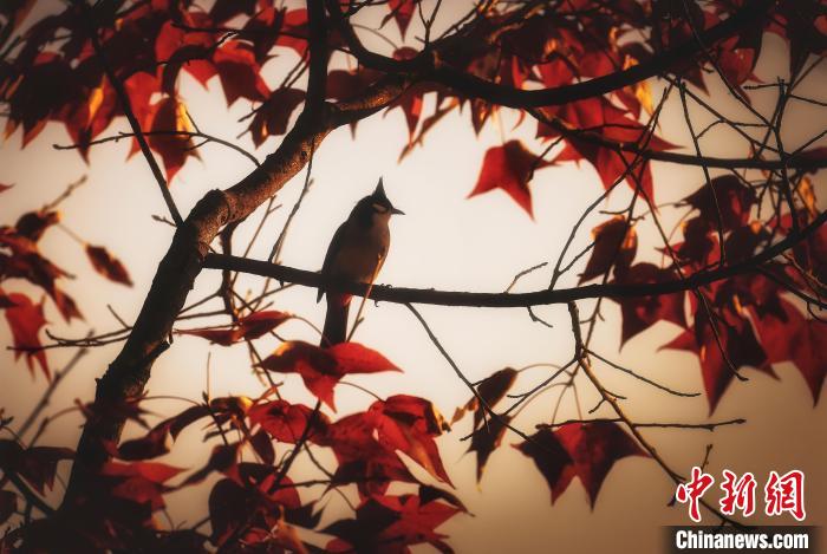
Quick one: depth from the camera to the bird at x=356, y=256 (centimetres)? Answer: 101.4 centimetres
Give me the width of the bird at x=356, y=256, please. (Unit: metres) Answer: 0.061 metres
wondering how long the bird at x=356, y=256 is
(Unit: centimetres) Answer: 19.0 centimetres
